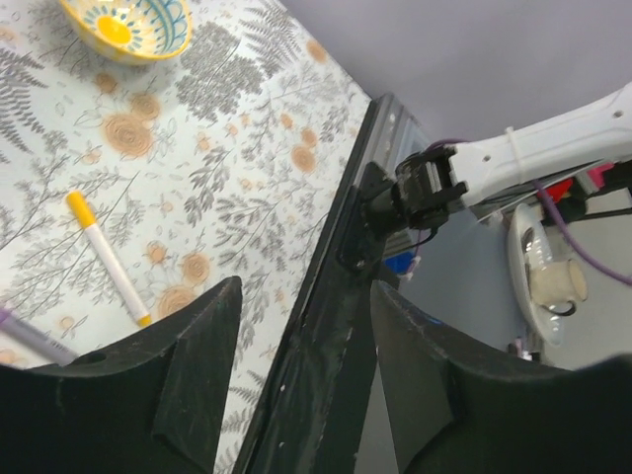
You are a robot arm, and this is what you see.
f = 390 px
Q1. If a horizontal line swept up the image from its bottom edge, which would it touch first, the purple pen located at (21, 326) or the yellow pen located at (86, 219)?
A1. the purple pen

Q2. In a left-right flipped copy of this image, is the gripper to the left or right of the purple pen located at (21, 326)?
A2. left

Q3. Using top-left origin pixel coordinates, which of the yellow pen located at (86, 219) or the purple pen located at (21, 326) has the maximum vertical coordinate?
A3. the purple pen

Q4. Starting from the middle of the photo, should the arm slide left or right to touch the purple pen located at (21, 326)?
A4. left

